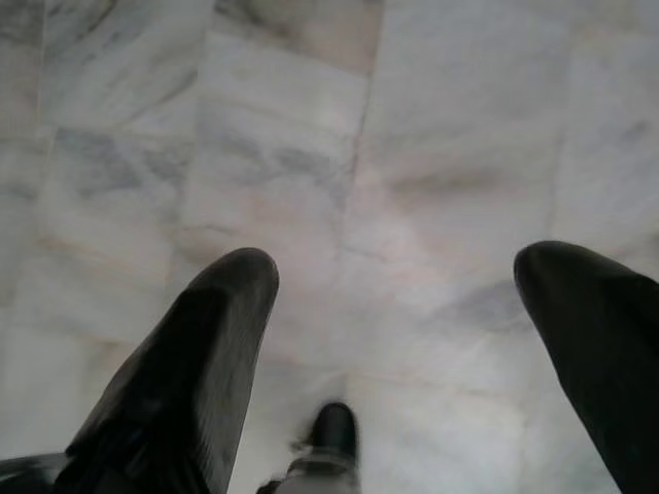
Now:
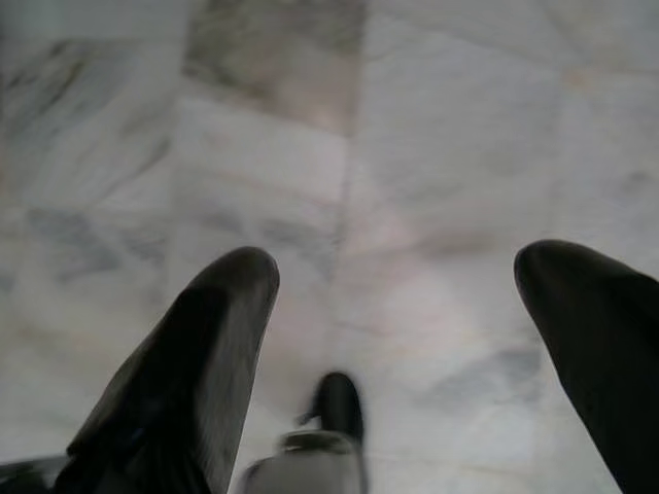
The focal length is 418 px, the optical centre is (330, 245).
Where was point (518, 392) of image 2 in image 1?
[514, 322]
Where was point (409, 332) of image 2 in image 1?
[413, 259]
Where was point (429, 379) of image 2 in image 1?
[429, 304]
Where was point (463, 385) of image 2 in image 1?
[462, 312]
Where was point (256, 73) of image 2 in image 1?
[286, 15]
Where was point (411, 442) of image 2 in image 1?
[407, 362]
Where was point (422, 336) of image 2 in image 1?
[425, 263]
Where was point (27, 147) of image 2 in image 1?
[61, 71]
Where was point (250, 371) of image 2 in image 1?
on the gripper
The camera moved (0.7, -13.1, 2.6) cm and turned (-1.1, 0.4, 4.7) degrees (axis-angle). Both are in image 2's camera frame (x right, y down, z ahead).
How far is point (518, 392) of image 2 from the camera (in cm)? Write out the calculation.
Match in image 1: (514, 322)
Lens distortion: small
Corrected for the turn = (514, 322) rotated by (1.1, -0.4, -4.7) degrees = (515, 298)
Disparity in y = 298 - 392 = -94 px
Pixels from centre = 298 - 245 = 53 px
Depth = (focal length × move down - pixels from centre × move ahead) / disparity = (418 × (-13.1) - 53 × 2.6) / (-94) = (-5475.8 - 137.8) / (-94) = -5613.6 / (-94) = 59.7 cm
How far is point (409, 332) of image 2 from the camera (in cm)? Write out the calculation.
Match in image 1: (413, 259)
Lens distortion: small
Corrected for the turn = (413, 259) rotated by (1.1, -0.4, -4.7) degrees = (410, 244)
Disparity in y = 244 - 332 = -88 px
Pixels from centre = 244 - 245 = -1 px
Depth = (focal length × move down - pixels from centre × move ahead) / disparity = (418 × (-13.1) - (-1) × 2.6) / (-88) = (-5475.8 - (-2.6)) / (-88) = -5473.2 / (-88) = 62.2 cm
